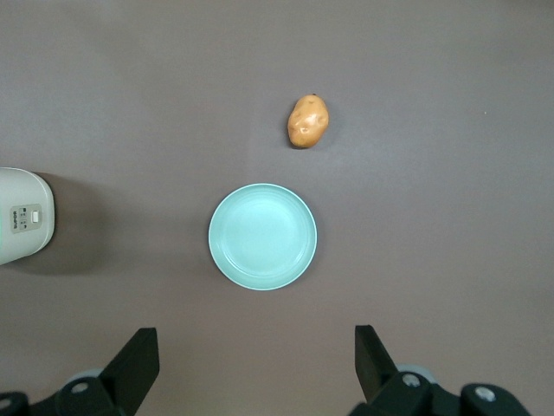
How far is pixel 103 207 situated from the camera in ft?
2.053

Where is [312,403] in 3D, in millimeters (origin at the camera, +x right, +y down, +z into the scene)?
(64, 391, 664)

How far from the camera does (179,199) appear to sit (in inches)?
24.66

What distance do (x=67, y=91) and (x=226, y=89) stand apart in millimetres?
292

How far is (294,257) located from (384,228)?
7.10 inches

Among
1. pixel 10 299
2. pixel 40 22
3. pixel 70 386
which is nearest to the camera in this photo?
pixel 70 386

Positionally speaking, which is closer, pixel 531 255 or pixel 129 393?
pixel 129 393

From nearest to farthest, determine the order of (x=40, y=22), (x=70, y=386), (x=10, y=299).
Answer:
(x=70, y=386)
(x=40, y=22)
(x=10, y=299)

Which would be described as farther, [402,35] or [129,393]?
[402,35]

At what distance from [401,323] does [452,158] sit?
0.333 m

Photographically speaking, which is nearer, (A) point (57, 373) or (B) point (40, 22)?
(B) point (40, 22)

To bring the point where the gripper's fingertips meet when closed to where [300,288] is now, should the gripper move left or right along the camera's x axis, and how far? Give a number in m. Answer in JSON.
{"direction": "right", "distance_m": 0.048}

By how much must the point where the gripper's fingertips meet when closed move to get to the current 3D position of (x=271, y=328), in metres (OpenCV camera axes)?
(-0.009, 0.181, 0.495)

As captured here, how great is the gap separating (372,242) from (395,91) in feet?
0.931

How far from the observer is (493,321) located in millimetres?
655

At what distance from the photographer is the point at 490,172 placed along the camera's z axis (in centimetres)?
62.8

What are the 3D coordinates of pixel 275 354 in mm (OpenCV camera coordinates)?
(-10, 288, 654)

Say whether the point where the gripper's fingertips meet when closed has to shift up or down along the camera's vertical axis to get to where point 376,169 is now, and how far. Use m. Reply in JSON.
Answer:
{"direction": "up", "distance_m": 0.127}

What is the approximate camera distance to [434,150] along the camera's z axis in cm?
62.3

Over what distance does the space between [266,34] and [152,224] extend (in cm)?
40.9

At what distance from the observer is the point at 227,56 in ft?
1.982

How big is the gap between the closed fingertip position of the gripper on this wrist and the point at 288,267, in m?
0.477

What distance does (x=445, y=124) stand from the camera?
24.38 inches

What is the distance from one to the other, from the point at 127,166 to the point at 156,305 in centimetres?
27.0

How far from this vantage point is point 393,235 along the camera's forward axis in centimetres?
63.6

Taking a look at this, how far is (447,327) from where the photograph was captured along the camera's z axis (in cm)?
65.4

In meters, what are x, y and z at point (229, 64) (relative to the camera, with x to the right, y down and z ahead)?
(-0.093, -0.262, 0.605)
